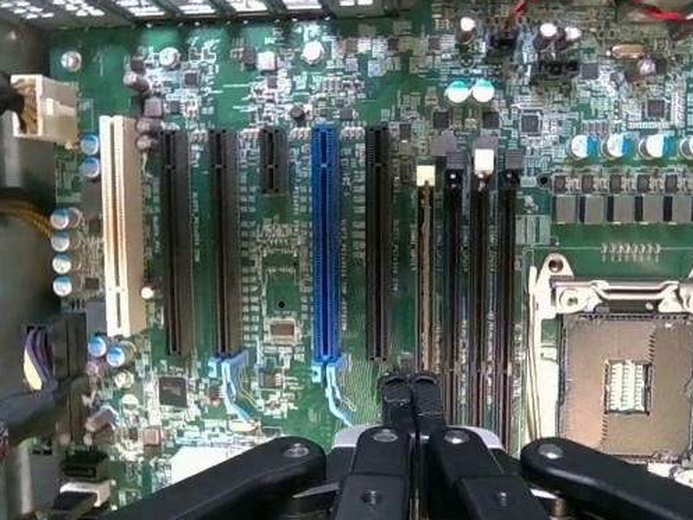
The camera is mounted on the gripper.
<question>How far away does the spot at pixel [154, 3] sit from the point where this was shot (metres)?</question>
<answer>0.198</answer>
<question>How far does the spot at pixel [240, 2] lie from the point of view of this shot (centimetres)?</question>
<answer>19.9</answer>
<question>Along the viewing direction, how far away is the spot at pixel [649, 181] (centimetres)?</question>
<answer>20.0</answer>
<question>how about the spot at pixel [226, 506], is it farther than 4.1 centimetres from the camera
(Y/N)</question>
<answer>Y</answer>
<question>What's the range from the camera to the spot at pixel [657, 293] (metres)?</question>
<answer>0.203</answer>
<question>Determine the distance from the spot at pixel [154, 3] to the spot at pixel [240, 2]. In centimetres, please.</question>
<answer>3.1</answer>
